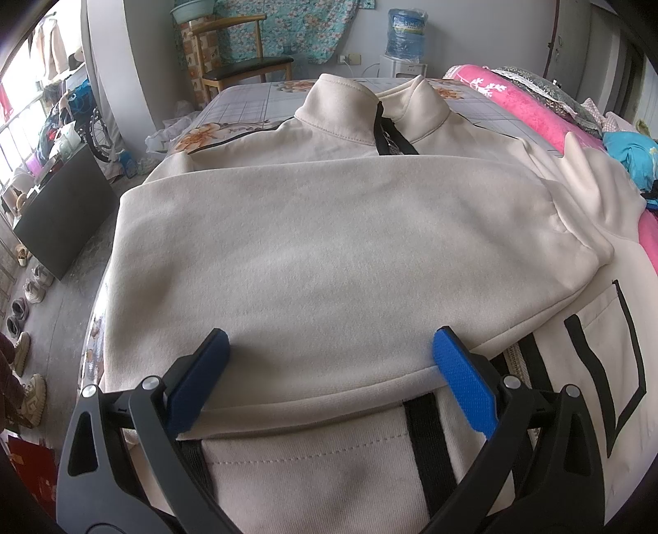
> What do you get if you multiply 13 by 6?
13 multiplied by 6 is 78.
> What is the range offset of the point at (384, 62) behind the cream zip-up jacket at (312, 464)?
The point at (384, 62) is 123.8 centimetres farther back.
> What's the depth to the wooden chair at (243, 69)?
I'd say 86.3 centimetres.
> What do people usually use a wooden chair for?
It is normally used for sitting on.
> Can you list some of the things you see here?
Cream jacket, bed, chair, water jug, shoes, gripper jaws
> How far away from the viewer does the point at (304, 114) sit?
22.0 centimetres from the camera.
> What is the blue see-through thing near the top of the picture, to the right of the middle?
It is a large water jug.
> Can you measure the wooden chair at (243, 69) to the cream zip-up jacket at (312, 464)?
Best guess: 131.2 centimetres.
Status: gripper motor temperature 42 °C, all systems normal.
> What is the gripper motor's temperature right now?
The gripper motor is at 42 °C.
